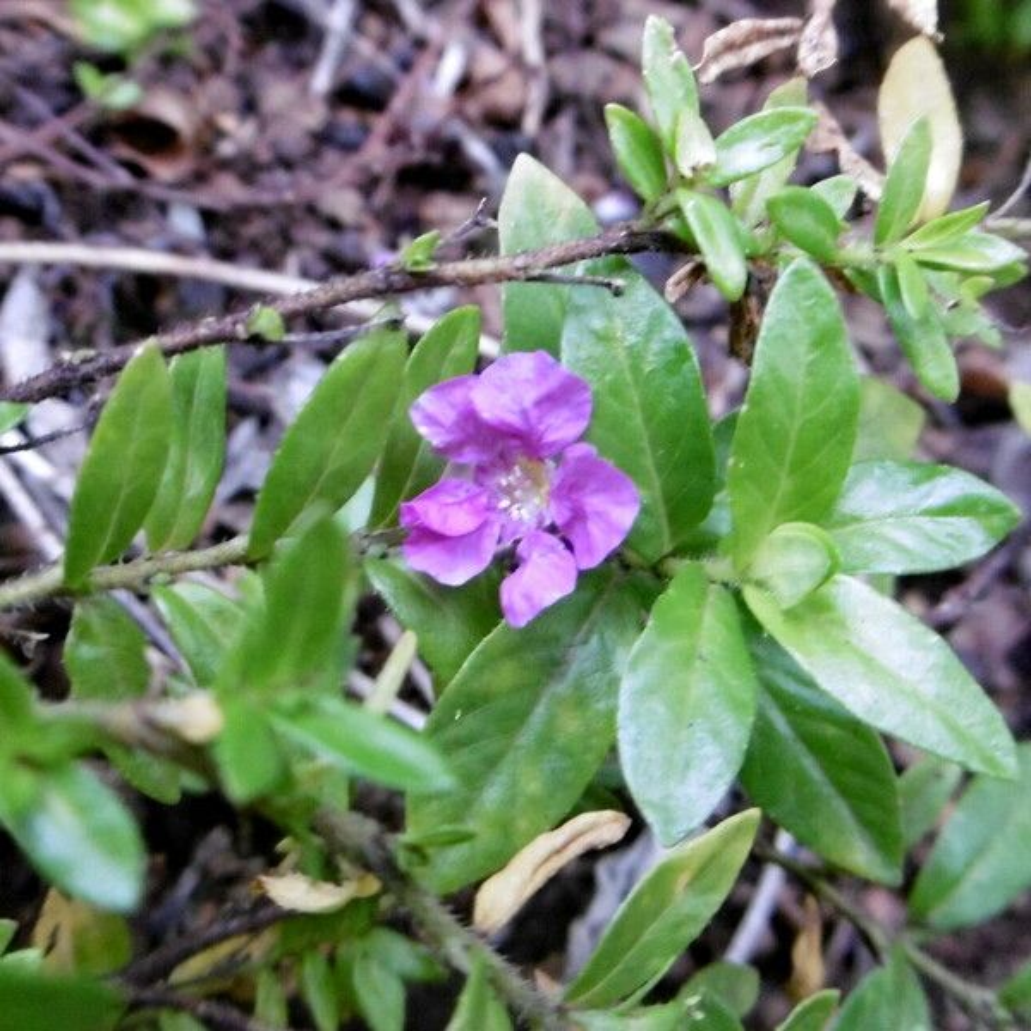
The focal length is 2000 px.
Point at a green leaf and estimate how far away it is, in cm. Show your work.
Location: (528, 729)
Endpoints: (435, 887), (614, 578)
Size in the image = √((614 - 435)² + (887 - 578)²) = 357 px
Actual size ≈ 2.7 cm
Depth = focal length × actual size / size in the image = 2000 × 2.7 / 357 = 15.1 cm
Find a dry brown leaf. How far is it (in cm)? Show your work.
Location: (913, 103)
Endpoints: (906, 43), (942, 212)
Size in the image = √((942 - 906)² + (212 - 43)²) = 173 px
Actual size ≈ 1.5 cm
Depth = focal length × actual size / size in the image = 2000 × 1.5 / 173 = 17.3 cm
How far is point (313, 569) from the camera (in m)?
0.122
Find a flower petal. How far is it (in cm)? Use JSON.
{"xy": [593, 504], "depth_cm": 15.5}
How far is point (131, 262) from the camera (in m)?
0.218
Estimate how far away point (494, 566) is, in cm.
16.0
